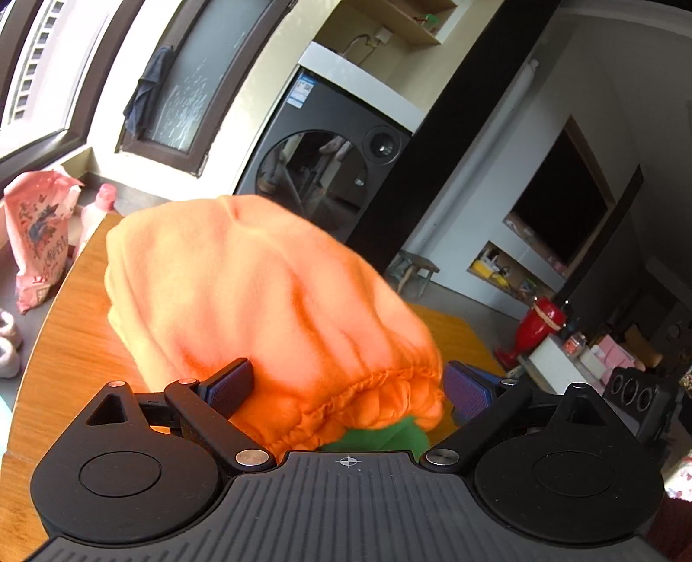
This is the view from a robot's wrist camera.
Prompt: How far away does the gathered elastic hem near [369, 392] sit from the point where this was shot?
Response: Depth: 15.5cm.

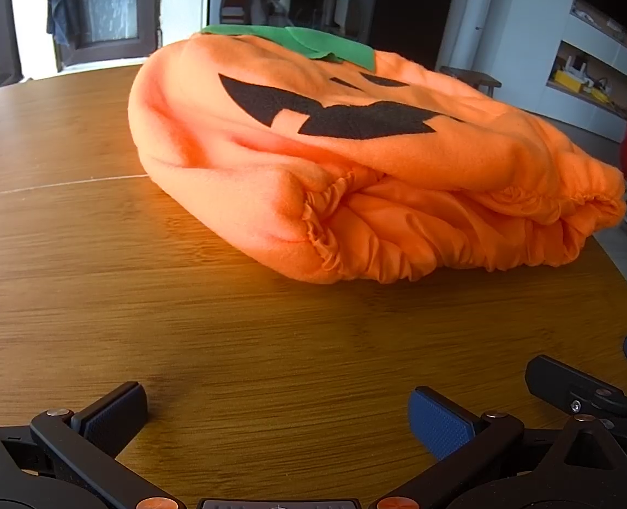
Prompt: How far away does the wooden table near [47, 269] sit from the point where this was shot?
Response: Depth: 18.5cm.

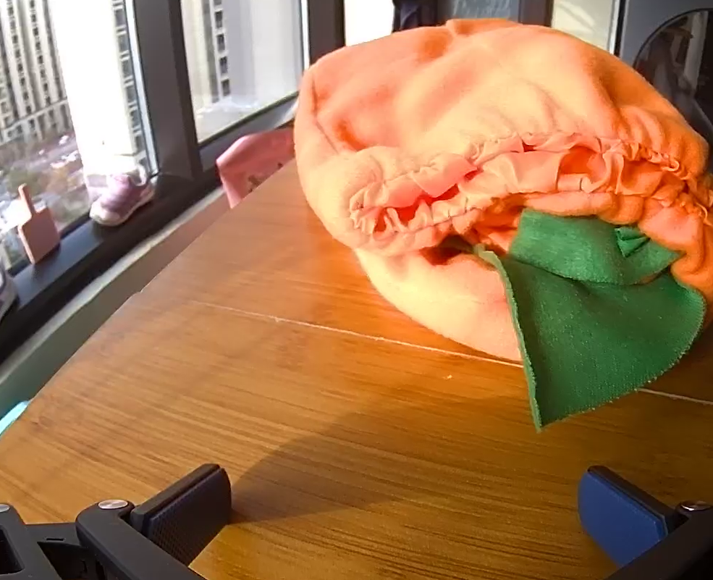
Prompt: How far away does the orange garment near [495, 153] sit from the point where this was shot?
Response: Depth: 18.7cm.

